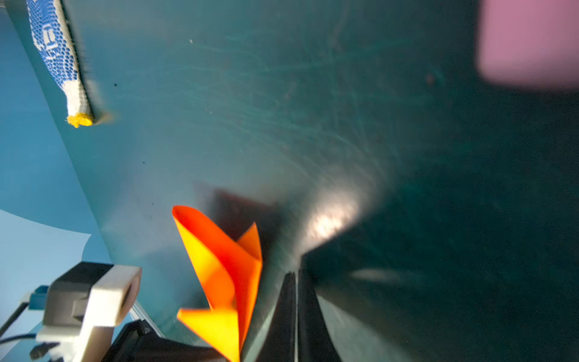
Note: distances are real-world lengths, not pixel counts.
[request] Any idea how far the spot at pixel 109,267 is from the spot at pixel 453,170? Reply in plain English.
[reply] It comes to 22.8 cm.
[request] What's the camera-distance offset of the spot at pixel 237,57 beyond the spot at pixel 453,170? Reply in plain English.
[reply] Roughly 3.3 cm farther from the camera.
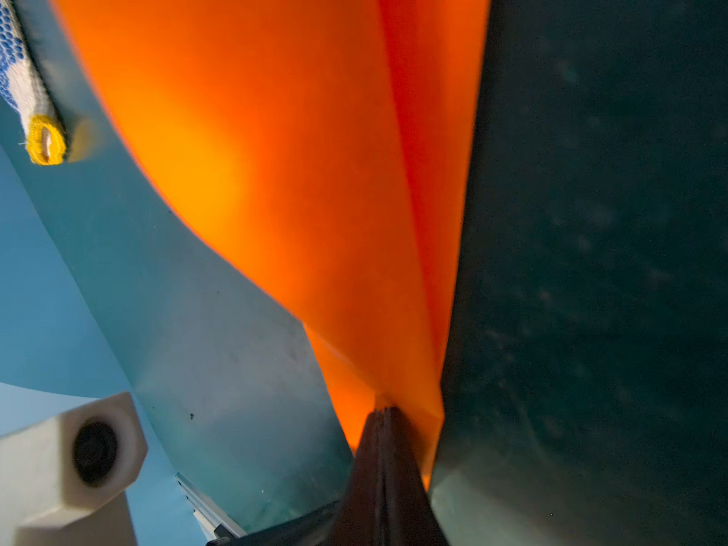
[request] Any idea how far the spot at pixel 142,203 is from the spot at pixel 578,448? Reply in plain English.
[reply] It comes to 21.5 cm.
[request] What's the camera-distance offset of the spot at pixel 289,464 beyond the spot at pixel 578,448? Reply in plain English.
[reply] Roughly 11.9 cm farther from the camera.
